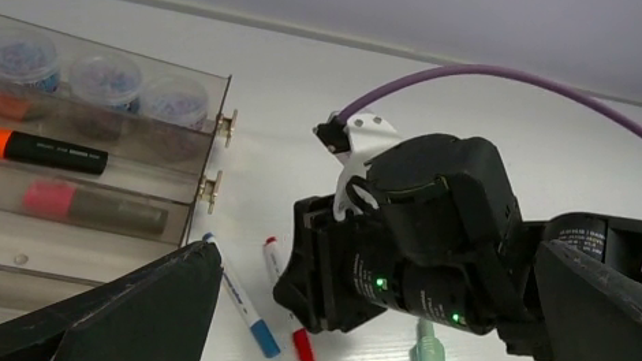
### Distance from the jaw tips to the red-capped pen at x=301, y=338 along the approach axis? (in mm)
about 103 millimeters

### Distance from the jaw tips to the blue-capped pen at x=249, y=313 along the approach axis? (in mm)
about 117 millimeters

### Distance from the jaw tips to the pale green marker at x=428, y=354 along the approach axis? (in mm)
about 107 millimeters

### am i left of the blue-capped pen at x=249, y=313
no

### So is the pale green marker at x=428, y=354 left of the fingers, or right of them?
right

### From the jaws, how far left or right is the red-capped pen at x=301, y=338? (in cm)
7.3 centimeters to the left

